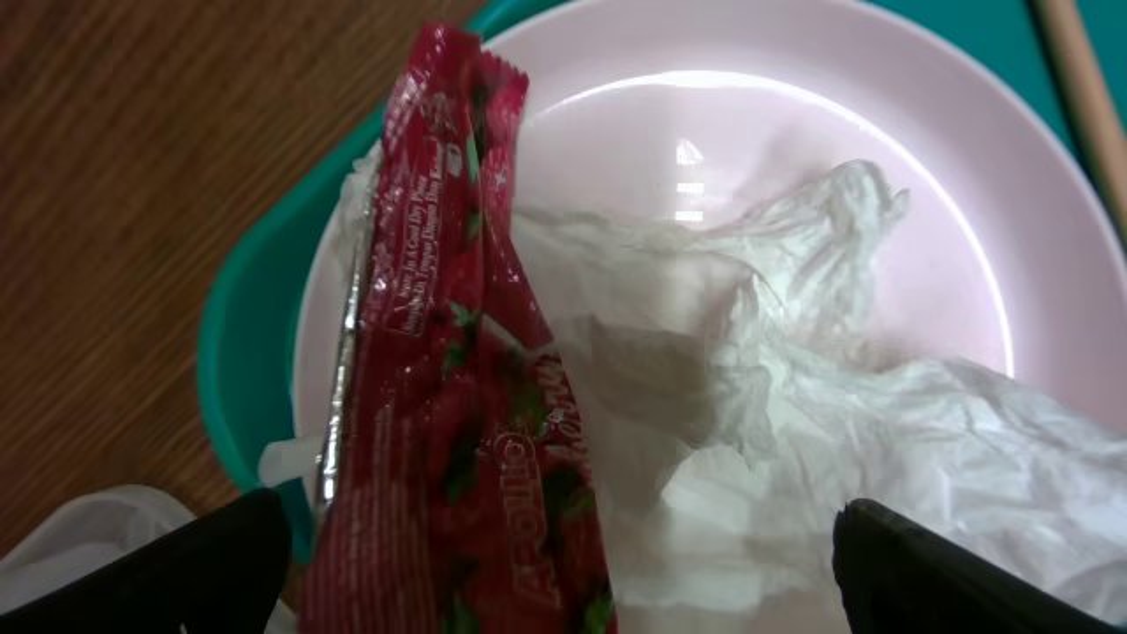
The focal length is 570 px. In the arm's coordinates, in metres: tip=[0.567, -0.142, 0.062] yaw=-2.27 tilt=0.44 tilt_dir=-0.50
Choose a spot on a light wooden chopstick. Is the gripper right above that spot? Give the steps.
Light wooden chopstick: pixel (1089, 103)
Going straight down, the gripper lands at: (566, 493)
Offset right in the image ≈ 0.121 m
Offset up in the image ≈ 0.086 m
Image right, in the arm's axes = (cos(yaw), sin(yaw)) = (cos(-2.27), sin(-2.27)) = (-0.644, -0.765)
Image up, in the arm's axes = (-sin(yaw), cos(yaw)) = (0.765, -0.644)
Move = offset right × image right + offset up × image up = 0.121 × (-0.644, -0.765) + 0.086 × (0.765, -0.644) = (-0.012, -0.148) m
Goal = tip + move = (0.567, -0.142) + (-0.012, -0.148) = (0.555, -0.290) m
Length of the move = √((-0.012)² + (-0.148)²) = 0.148 m
Lined up (within 0.02 m)? 0.148 ≥ 0.02, so no
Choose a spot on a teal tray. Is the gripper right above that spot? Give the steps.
Teal tray: pixel (243, 358)
Going straight down, the gripper lands at: (566, 493)
Offset right in the image ≈ -0.090 m
Offset up in the image ≈ 0.021 m
Image right, in the arm's axes = (cos(yaw), sin(yaw)) = (cos(-2.27), sin(-2.27)) = (-0.644, -0.765)
Image up, in the arm's axes = (-sin(yaw), cos(yaw)) = (0.765, -0.644)
Move = offset right × image right + offset up × image up = -0.090 × (-0.644, -0.765) + 0.021 × (0.765, -0.644) = (0.074, 0.055) m
Goal = tip + move = (0.567, -0.142) + (0.074, 0.055) = (0.641, -0.087) m
Length of the move = √(0.074² + 0.055²) = 0.092 m
Lined up (within 0.02 m)? 0.092 ≥ 0.02, so no
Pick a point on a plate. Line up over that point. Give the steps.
Plate: pixel (707, 99)
Going straight down, the gripper lands at: (566, 493)
Offset right in the image ≈ 0.031 m
Offset up in the image ≈ 0.087 m
Image right, in the arm's axes = (cos(yaw), sin(yaw)) = (cos(-2.27), sin(-2.27)) = (-0.644, -0.765)
Image up, in the arm's axes = (-sin(yaw), cos(yaw)) = (0.765, -0.644)
Move = offset right × image right + offset up × image up = 0.031 × (-0.644, -0.765) + 0.087 × (0.765, -0.644) = (0.047, -0.080) m
Goal = tip + move = (0.567, -0.142) + (0.047, -0.080) = (0.614, -0.222) m
Length of the move = √(0.047² + (-0.080)²) = 0.093 m
Lined up before the move (within 0.02 m)? 0.093 ≥ 0.02, so no
